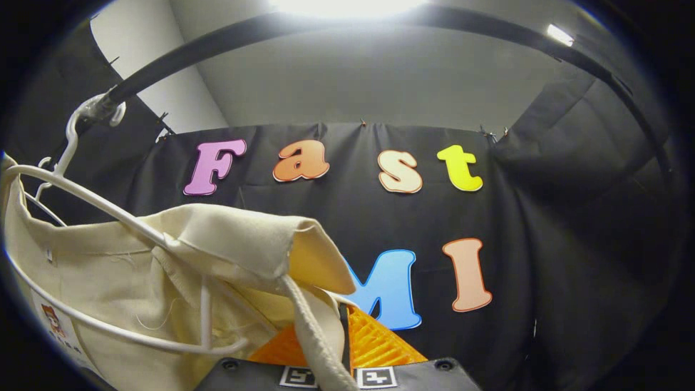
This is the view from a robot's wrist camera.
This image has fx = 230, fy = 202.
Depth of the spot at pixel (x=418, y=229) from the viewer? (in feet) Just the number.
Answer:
2.4
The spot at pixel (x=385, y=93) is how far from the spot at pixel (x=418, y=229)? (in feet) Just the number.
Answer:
6.6
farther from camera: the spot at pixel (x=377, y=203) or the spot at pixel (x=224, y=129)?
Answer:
spot at pixel (x=224, y=129)
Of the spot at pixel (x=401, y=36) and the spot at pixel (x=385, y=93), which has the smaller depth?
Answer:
spot at pixel (x=401, y=36)
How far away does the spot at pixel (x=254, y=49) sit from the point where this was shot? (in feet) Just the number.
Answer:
5.4
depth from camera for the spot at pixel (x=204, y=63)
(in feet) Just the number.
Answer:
5.5
